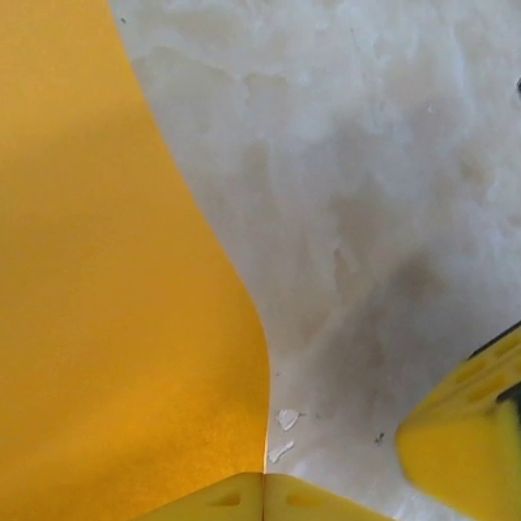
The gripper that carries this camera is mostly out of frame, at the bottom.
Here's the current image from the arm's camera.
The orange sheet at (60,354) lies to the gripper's left.
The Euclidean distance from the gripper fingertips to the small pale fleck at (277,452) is 6.4 cm.
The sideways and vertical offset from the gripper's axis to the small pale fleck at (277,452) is 0.4 cm to the right and 3.6 cm down.
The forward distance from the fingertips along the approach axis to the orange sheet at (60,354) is 3.5 cm.
